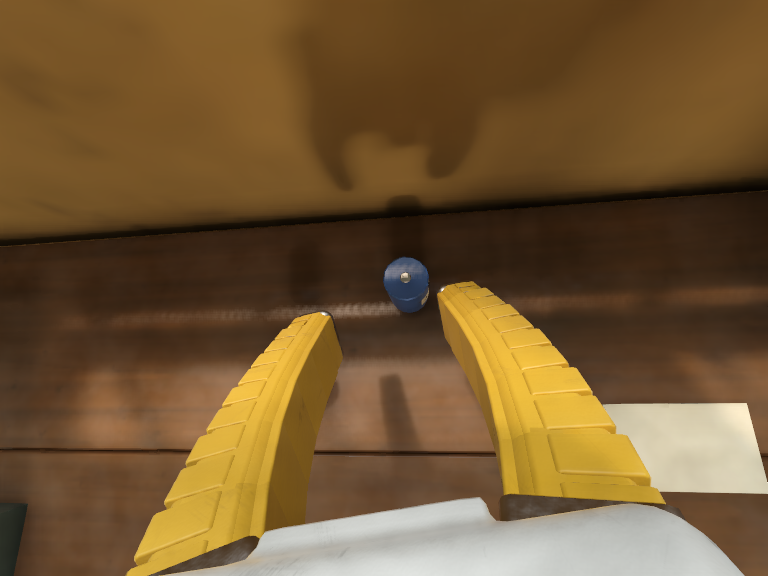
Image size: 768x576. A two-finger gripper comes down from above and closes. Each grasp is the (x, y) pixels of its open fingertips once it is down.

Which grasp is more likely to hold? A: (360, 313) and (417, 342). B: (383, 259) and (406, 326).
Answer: B

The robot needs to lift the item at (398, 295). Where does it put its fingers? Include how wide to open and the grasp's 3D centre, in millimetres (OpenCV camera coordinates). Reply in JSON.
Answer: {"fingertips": [[374, 295], [441, 279]], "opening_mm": 55, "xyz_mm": [19, 0, 260]}

